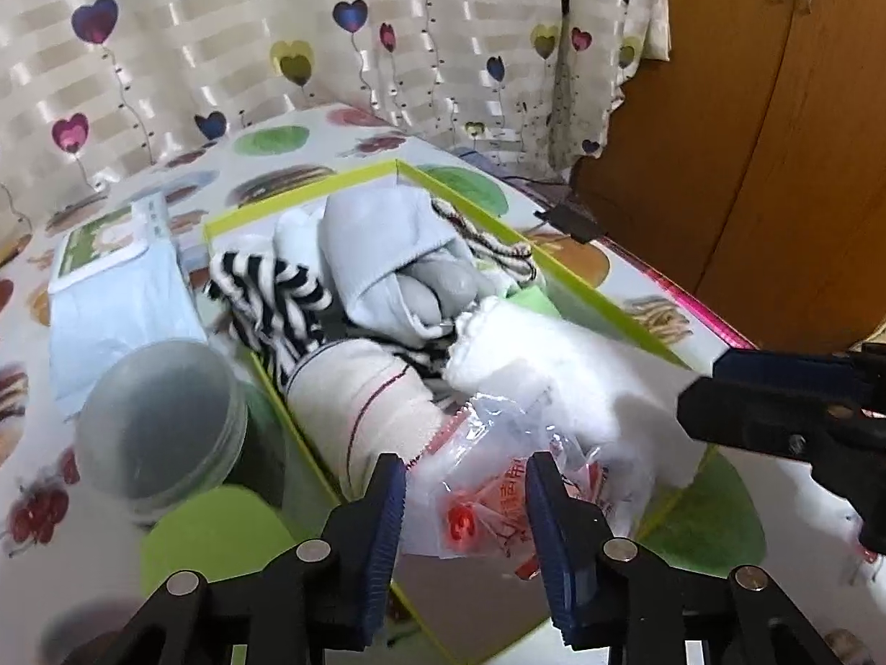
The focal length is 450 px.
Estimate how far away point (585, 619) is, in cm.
6.6
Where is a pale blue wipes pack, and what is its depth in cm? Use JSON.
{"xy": [117, 289], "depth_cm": 16.6}
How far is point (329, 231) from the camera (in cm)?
18.7
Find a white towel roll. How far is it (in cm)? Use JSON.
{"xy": [356, 400], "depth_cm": 14.7}
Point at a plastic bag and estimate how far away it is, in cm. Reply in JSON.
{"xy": [469, 480], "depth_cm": 12.2}
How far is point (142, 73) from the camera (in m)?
0.357
